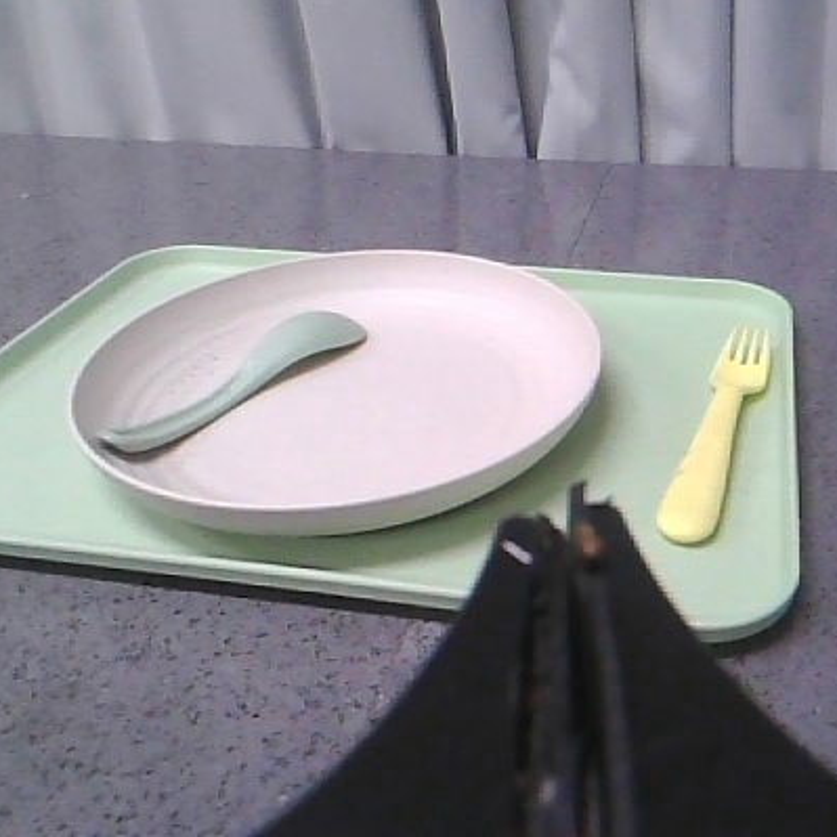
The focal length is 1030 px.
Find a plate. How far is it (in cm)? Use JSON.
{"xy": [473, 374], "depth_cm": 49.3}
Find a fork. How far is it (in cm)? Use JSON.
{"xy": [691, 502], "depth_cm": 39.3}
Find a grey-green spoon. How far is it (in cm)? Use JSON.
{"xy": [305, 334], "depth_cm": 49.9}
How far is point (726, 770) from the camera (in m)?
0.07
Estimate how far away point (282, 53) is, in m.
0.82
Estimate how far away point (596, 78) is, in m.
0.78
